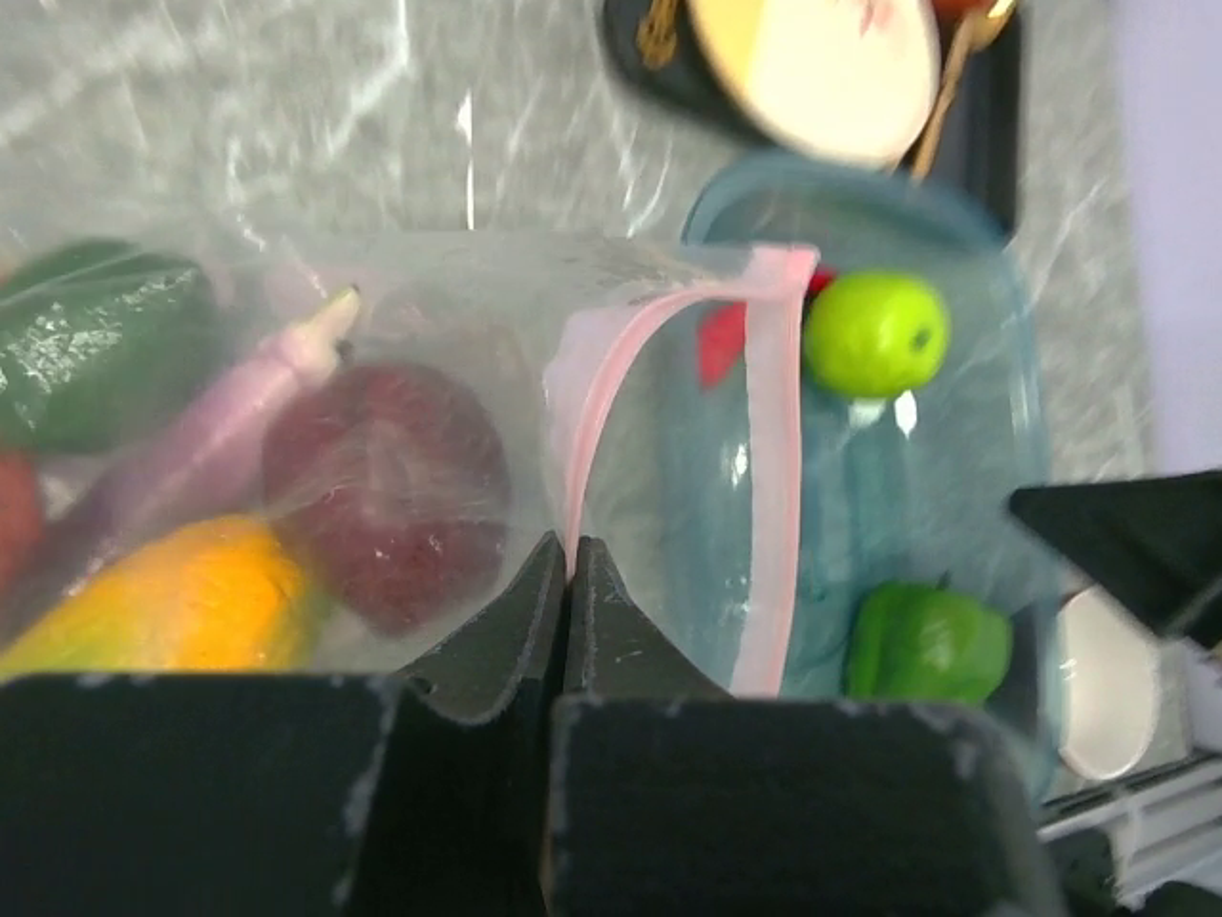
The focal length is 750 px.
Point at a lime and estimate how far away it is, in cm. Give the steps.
Position in the image: (875, 339)
Endpoints: (877, 274), (877, 396)
Apparent size = 396 - 274 = 122 px
Actual size ≈ 6.8 cm
Depth = focal length · actual size / apparent size = 750 · 6.8 / 122 = 41.8 cm
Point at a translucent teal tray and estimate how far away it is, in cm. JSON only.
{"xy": [905, 491], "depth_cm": 49.3}
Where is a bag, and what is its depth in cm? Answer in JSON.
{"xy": [302, 447], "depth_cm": 27.0}
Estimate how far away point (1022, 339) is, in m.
0.455
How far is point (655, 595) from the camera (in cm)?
40.2
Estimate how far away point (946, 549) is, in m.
0.505
